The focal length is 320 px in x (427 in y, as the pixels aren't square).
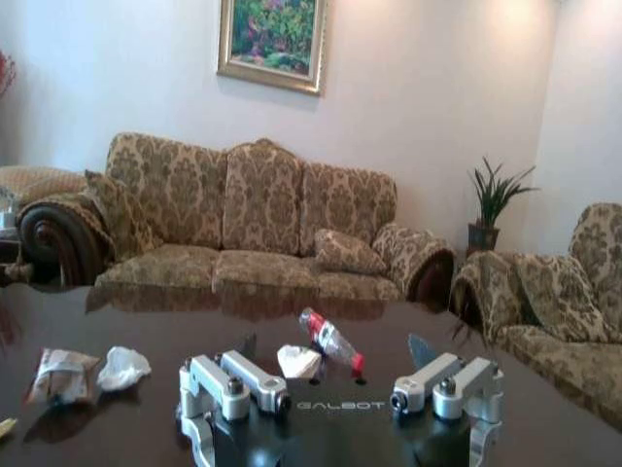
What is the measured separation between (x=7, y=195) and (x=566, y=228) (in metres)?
3.995

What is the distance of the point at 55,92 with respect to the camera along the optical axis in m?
2.137

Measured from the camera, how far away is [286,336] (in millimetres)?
1017

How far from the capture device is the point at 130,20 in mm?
2184

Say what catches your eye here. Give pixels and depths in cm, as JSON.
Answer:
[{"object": "wrapper", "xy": [63, 376], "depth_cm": 60.9}, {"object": "red cap", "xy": [358, 362], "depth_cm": 87.5}]

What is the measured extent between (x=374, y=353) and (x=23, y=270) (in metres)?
1.596

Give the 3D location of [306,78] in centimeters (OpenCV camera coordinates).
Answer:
(-7.4, -94.3, 250.7)

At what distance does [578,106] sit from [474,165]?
0.898 m

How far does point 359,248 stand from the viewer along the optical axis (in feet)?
6.532

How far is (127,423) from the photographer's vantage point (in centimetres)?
60.9

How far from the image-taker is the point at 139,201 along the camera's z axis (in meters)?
2.001

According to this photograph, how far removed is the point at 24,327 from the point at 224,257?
1066 millimetres

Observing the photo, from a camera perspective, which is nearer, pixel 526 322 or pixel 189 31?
pixel 526 322

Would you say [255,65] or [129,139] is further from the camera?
[255,65]

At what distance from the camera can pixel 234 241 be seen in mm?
2154

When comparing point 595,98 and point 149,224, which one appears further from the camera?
point 595,98

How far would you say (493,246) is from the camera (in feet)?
8.886

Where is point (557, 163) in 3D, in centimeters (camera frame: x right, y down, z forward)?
(221.0, -50.2, 289.3)
